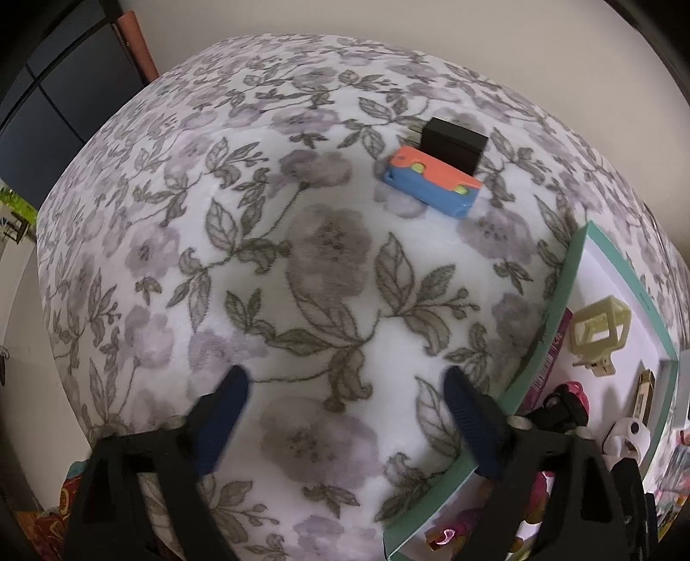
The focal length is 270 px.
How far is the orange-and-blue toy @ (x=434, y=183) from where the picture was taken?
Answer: 0.172 m
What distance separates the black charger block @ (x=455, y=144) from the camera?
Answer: 0.164 m
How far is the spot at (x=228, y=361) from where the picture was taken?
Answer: 0.161 m
